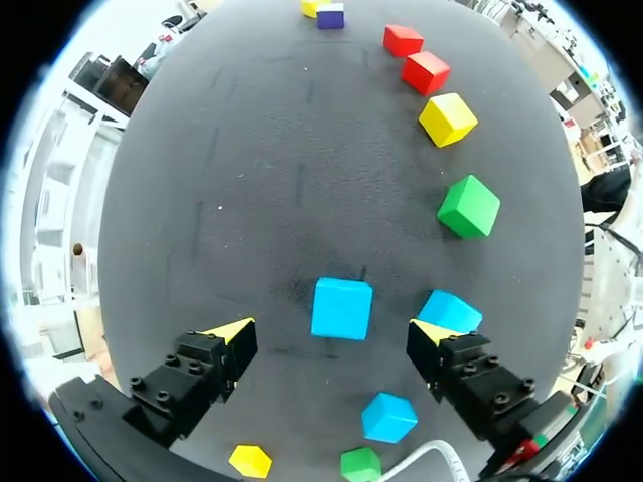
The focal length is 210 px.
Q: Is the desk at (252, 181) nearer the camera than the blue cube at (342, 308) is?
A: Nope
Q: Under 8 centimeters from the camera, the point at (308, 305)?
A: Nope
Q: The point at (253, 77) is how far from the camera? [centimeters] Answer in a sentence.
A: The z-distance from the camera to the point at (253, 77) is 15.4 centimeters.
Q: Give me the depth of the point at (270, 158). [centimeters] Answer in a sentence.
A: Looking through the camera, the point at (270, 158) is about 14.9 centimeters away.
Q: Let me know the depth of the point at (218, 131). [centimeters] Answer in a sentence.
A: The z-distance from the camera to the point at (218, 131) is 15.3 centimeters.
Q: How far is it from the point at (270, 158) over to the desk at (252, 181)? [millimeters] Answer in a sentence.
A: The point at (270, 158) and the desk at (252, 181) are 23 millimeters apart.
